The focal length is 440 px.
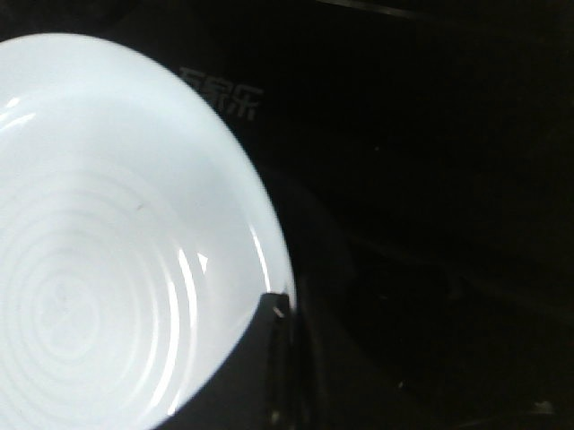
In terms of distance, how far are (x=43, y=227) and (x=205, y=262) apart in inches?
2.15

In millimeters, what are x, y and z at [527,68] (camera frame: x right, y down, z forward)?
(92, -52, 169)

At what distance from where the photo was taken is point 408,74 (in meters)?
0.18

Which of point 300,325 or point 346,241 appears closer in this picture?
point 300,325

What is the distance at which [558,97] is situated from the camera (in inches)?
6.46

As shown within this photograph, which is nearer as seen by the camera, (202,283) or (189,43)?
(202,283)

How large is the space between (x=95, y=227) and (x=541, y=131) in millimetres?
159

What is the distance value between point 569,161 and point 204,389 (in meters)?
0.15

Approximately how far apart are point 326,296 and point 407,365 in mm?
38

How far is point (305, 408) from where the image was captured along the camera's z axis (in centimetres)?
8.2

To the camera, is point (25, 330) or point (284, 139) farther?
point (284, 139)

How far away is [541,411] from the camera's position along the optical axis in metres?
0.15

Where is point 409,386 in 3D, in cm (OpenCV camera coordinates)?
(4.5, 6.5, 16.0)

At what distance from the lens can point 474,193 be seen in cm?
16.6

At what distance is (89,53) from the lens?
13.1 cm

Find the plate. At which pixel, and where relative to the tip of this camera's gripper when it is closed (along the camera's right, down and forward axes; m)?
(108, 252), offset (-0.058, -0.017, 0.022)

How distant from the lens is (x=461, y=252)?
0.535 ft

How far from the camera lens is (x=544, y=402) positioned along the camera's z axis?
148 millimetres
